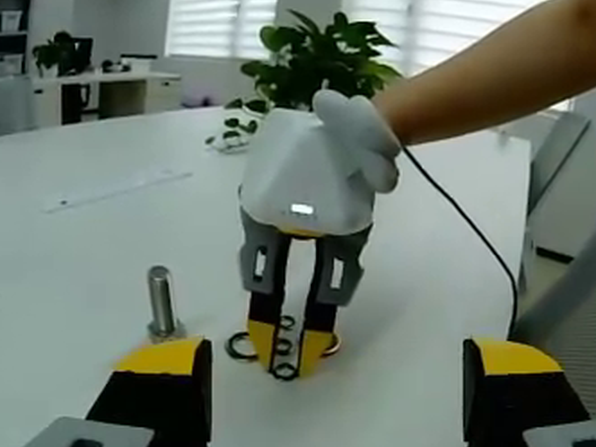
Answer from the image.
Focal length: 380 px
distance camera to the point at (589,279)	28 cm
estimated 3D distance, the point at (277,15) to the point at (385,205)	267 cm
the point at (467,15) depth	192 cm
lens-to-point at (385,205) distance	63 cm
